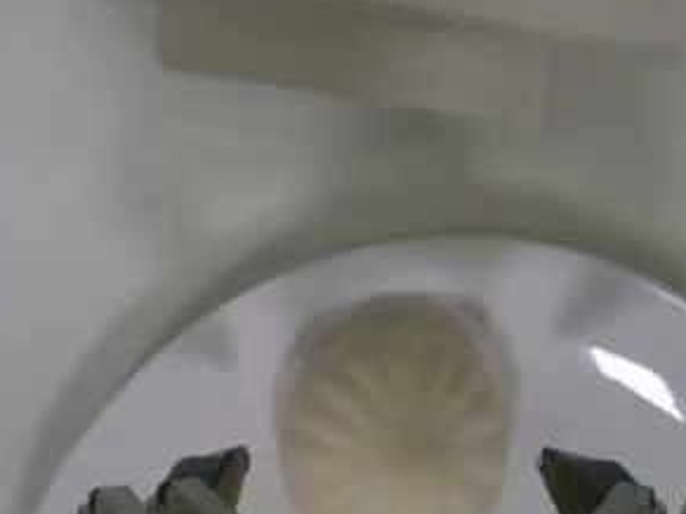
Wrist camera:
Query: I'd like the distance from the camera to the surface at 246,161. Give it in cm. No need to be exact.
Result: 29 cm
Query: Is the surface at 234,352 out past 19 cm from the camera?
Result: yes
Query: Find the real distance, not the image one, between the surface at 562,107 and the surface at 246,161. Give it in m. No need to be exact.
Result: 0.12 m
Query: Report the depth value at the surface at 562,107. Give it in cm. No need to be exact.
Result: 30 cm
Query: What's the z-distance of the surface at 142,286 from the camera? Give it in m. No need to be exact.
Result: 0.28 m
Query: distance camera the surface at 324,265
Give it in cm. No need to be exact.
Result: 26 cm
